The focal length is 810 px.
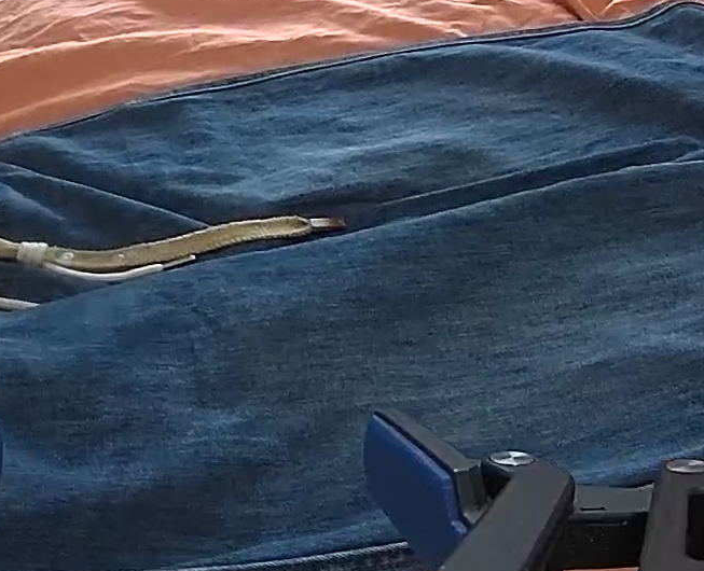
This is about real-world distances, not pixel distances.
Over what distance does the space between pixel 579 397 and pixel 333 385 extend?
0.120 m

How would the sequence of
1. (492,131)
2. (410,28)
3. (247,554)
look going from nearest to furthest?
(247,554), (492,131), (410,28)

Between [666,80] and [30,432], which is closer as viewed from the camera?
[30,432]

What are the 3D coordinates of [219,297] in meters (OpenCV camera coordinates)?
(-0.067, 0.006, 0.404)

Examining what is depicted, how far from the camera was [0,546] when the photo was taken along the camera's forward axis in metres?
0.293

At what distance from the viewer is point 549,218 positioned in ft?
1.484

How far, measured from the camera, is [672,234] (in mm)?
449

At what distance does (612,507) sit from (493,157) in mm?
447

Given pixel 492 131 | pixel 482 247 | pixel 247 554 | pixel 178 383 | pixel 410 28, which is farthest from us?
pixel 410 28

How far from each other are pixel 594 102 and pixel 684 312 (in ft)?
0.718

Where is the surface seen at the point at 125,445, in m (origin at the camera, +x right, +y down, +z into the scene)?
(-0.098, 0.072, 0.339)

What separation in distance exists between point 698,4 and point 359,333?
0.484m

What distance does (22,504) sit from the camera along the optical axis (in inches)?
11.95

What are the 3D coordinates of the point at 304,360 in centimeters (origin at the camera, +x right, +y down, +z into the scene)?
(-2.2, 3.6, 38.4)

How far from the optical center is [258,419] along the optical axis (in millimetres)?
364

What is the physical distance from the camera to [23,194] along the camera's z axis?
19.71 inches

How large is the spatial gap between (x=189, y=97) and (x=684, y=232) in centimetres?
36.6

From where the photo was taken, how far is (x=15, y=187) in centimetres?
50.4

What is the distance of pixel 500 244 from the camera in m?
0.440

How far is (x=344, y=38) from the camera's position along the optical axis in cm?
64.7

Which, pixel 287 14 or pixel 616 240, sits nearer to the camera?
pixel 616 240

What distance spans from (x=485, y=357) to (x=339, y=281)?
0.278ft

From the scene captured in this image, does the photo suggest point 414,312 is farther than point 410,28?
No
